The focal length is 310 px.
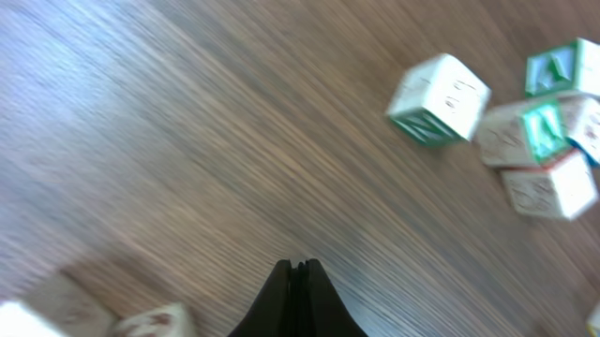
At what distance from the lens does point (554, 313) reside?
0.692 feet

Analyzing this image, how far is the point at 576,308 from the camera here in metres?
0.218

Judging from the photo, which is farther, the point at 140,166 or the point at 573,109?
the point at 573,109

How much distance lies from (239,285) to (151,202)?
0.054 metres

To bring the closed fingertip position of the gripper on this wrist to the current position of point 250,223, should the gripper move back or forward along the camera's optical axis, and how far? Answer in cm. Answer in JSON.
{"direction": "forward", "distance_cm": 4.5}

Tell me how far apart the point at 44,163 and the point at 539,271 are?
28.6 centimetres

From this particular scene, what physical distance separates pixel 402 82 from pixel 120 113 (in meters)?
0.140

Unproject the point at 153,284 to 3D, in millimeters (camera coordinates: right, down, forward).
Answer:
(-62, 48, 127)

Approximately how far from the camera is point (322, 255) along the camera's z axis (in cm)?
15.3

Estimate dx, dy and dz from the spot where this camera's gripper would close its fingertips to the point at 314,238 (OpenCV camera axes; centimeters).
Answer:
(0.8, 0.1, 5.6)

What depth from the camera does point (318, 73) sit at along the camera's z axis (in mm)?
153

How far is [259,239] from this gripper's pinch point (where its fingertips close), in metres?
0.050

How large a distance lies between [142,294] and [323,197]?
3.55 inches

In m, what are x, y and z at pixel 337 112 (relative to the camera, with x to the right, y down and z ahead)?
(0.018, -0.029, 0.156)

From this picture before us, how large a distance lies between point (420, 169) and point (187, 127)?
126 millimetres

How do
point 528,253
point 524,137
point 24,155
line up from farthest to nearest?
point 528,253
point 524,137
point 24,155

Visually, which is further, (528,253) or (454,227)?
(528,253)

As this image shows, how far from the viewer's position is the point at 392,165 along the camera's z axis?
0.547 ft

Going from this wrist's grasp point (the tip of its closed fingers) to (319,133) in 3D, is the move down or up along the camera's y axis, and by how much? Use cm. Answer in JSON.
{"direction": "up", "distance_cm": 5.1}

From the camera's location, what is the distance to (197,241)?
0.133 metres

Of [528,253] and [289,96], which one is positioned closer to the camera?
[289,96]

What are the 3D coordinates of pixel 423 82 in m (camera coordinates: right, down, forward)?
(0.060, -0.042, 0.148)

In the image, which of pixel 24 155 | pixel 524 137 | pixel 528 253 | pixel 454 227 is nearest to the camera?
pixel 24 155

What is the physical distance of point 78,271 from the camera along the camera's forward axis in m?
0.118

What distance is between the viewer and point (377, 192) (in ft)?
0.536

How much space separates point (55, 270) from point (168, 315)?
4.6 cm

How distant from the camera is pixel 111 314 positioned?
0.398ft
